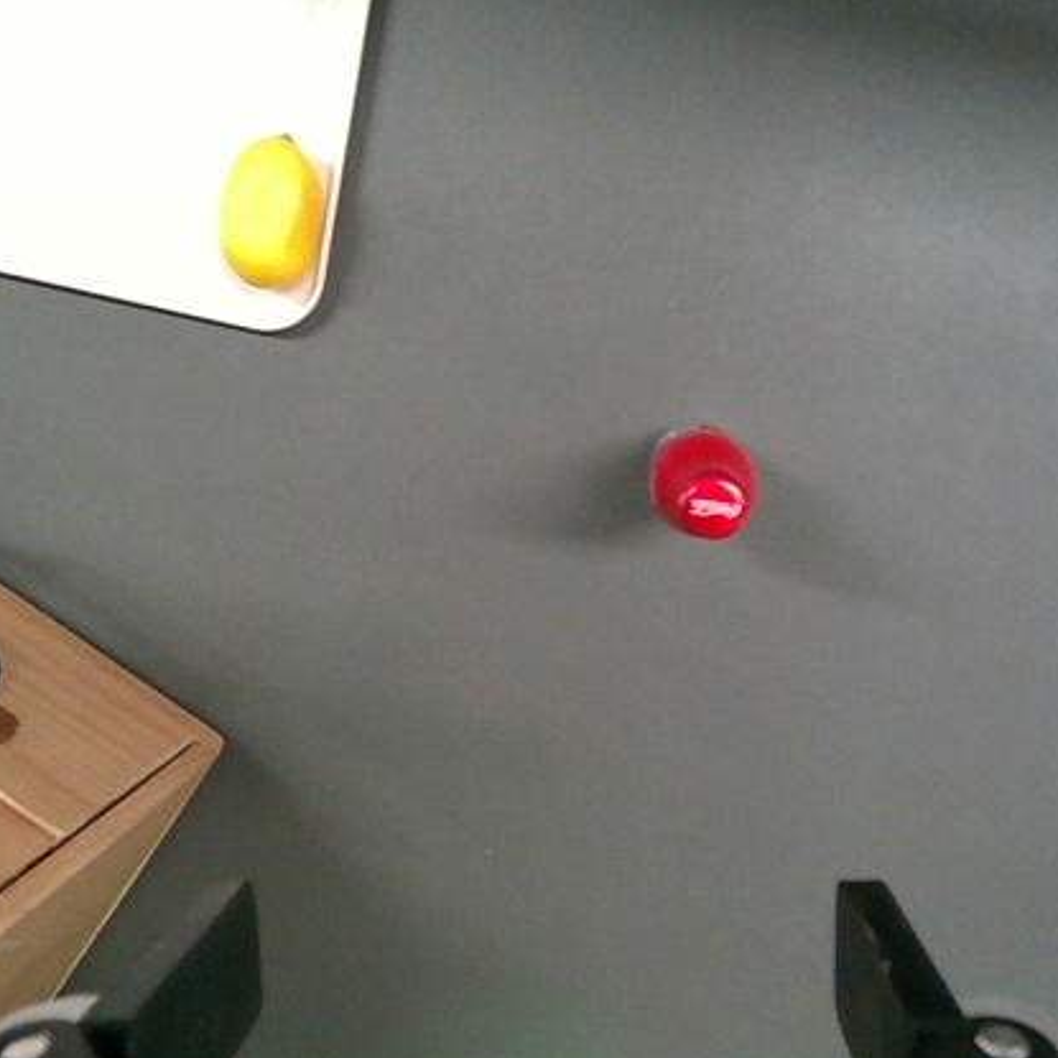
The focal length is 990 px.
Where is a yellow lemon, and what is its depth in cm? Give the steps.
Pixel: (271, 228)
Edges: (274, 138), (274, 286)
Span in the image = 286 - 138 = 148 px
True span: about 7.9 cm
Depth = focal length * true span / span in the image = 990 * 7.9 / 148 = 52.8 cm
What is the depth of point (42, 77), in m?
0.56
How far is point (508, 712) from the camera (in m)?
0.63
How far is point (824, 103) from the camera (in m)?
0.56
